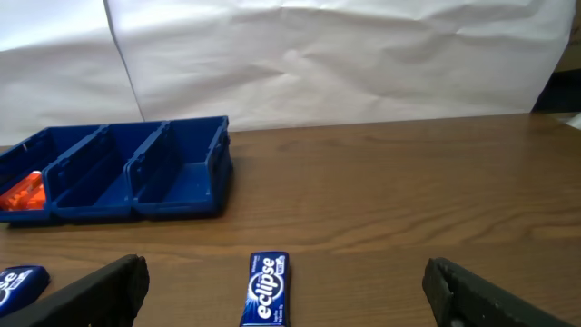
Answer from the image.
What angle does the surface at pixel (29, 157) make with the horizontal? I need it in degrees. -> 85
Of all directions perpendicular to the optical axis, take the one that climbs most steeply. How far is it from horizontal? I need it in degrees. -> 59
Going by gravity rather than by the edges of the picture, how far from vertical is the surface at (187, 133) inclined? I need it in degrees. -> 5
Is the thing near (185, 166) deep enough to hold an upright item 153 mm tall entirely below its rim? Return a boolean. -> False
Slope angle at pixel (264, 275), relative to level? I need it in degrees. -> 0
